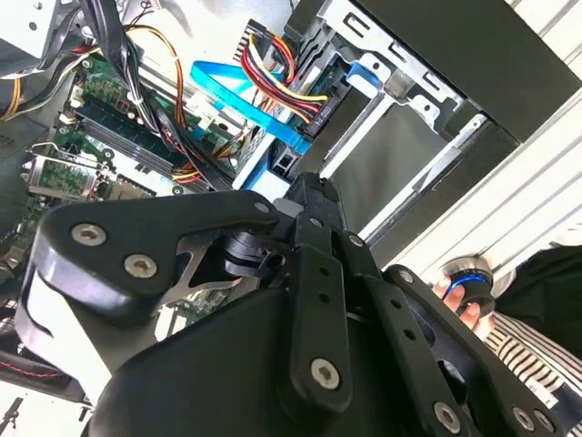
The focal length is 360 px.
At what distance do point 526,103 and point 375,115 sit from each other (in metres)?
0.071

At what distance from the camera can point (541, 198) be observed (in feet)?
1.342

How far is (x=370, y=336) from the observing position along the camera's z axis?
0.087 m

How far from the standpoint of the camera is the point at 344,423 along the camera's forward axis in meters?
0.063

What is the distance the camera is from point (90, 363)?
2.47 inches

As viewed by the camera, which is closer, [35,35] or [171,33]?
[35,35]

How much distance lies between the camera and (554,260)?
71.1 centimetres

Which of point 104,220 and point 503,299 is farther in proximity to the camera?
point 503,299

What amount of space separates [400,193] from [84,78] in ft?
0.927

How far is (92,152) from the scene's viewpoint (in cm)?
35.3

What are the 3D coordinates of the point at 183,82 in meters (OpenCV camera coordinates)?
(-0.094, -0.120, 0.320)

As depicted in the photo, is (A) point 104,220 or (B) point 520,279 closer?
(A) point 104,220

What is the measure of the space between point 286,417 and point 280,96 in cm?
15.9

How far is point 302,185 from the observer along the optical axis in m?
0.151

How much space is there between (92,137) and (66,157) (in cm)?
3.6

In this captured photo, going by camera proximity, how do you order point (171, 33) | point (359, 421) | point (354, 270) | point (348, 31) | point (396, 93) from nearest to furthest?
point (359, 421), point (354, 270), point (348, 31), point (396, 93), point (171, 33)

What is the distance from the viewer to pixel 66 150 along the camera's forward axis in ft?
1.121

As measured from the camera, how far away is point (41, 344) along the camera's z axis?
71 mm

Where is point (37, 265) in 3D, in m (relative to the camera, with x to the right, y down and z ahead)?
(-0.047, 0.009, 0.066)

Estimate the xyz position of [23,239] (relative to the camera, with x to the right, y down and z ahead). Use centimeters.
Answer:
(-30.0, 2.6, 40.2)

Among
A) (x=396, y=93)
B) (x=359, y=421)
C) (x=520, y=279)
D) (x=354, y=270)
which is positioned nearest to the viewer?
(x=359, y=421)

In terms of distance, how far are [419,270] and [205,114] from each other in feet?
1.097

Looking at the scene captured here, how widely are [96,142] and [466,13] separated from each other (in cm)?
32.9
